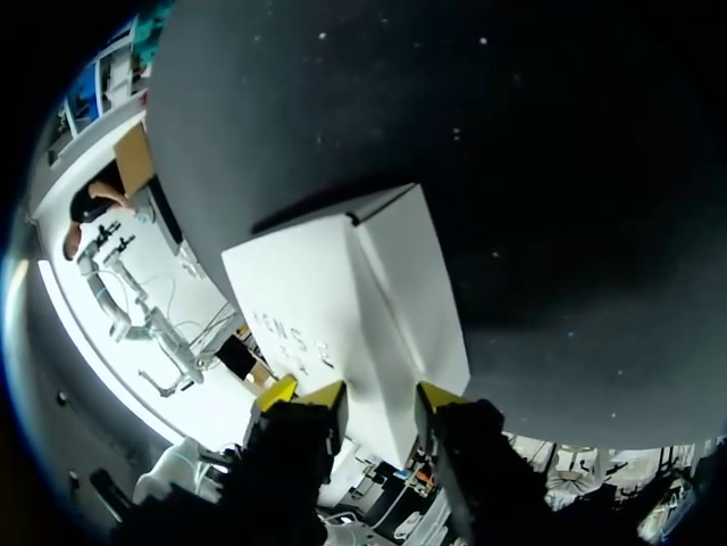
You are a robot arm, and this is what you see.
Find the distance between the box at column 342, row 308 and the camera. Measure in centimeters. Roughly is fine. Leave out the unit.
9
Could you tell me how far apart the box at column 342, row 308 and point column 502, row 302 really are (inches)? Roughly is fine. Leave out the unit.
3
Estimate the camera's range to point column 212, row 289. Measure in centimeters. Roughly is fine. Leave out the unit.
265
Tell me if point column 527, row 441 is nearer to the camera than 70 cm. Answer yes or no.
no
